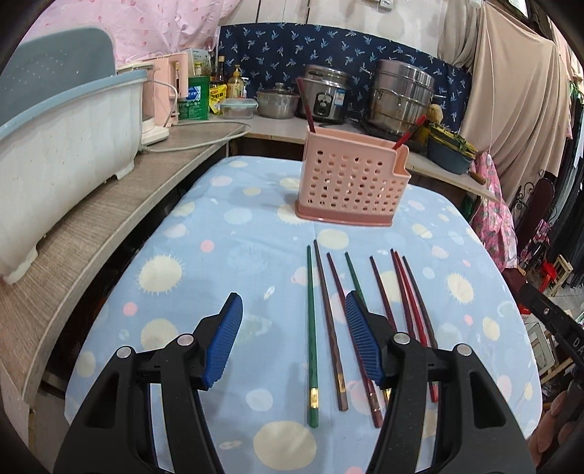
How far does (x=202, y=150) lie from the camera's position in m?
0.421

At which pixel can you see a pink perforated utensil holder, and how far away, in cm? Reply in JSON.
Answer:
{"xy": [350, 182], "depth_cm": 34.0}

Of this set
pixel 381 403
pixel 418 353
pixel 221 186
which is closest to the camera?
pixel 418 353

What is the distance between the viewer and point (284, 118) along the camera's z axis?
85.7 cm

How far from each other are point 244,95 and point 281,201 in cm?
89.6

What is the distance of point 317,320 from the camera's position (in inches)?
9.37

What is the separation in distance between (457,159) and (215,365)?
3.229ft

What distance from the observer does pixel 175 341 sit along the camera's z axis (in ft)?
0.234

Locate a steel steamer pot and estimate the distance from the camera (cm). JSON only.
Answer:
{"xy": [400, 97], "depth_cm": 67.0}

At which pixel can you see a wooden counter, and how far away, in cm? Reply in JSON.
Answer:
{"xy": [109, 219], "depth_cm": 22.3}

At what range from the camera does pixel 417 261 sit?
33.0cm

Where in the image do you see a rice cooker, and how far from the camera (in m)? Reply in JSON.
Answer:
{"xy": [325, 97], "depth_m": 0.800}

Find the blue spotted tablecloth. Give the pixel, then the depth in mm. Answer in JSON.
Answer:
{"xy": [226, 255], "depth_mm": 294}

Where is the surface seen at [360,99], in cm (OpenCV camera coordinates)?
(37.7, -76.0, 104.0)

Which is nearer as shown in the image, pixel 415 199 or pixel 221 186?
pixel 221 186

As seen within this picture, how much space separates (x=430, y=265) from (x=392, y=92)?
716 mm

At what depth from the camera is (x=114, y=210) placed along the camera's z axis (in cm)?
23.8

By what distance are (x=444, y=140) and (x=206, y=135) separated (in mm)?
847

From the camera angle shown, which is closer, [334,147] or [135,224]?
[135,224]

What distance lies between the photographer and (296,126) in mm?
775

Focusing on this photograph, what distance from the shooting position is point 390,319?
0.241 meters

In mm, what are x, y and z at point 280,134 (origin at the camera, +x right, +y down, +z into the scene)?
(-39, -320, 655)
